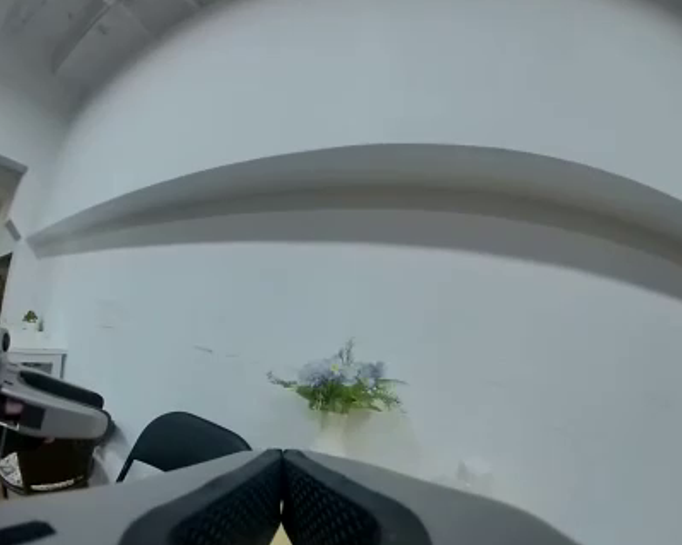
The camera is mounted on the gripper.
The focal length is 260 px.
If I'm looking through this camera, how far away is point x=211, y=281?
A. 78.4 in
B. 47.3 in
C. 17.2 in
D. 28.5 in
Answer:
D
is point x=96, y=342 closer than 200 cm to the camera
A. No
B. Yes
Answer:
B
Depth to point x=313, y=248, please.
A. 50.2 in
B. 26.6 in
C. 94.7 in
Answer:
B
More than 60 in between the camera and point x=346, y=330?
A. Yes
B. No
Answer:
B
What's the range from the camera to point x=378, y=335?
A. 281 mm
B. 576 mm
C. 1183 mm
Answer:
B
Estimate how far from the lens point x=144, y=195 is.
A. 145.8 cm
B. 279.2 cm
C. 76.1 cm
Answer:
C
